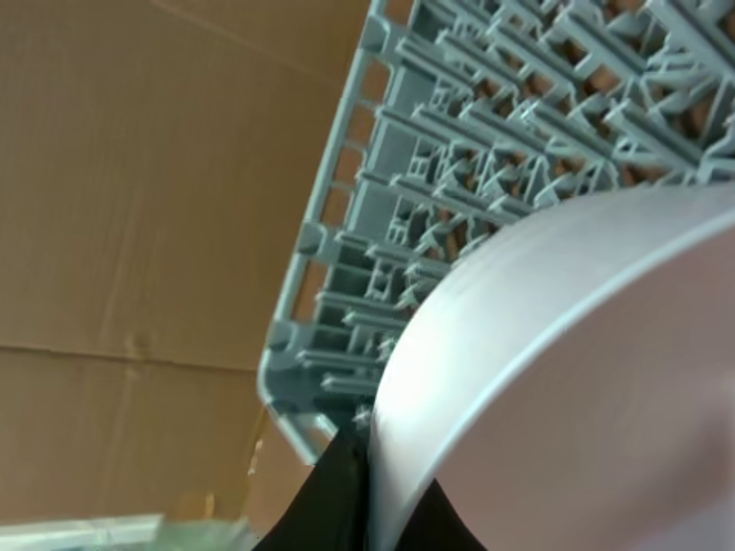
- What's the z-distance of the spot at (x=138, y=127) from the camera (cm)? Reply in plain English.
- Looking through the camera, the spot at (x=138, y=127) is about 51.7 cm away.
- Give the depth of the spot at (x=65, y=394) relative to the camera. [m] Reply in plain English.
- The depth of the spot at (x=65, y=394) is 0.541 m.
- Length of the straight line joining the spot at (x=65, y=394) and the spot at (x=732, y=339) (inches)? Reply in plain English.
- The Euclidean distance from the spot at (x=65, y=394) to the spot at (x=732, y=339) measures 23.9 in.
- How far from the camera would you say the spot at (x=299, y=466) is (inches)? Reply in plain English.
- The estimated depth of the spot at (x=299, y=466) from the camera is 22.4 in.
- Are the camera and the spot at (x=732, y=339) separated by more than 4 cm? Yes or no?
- Yes
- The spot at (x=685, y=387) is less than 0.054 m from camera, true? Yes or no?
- No
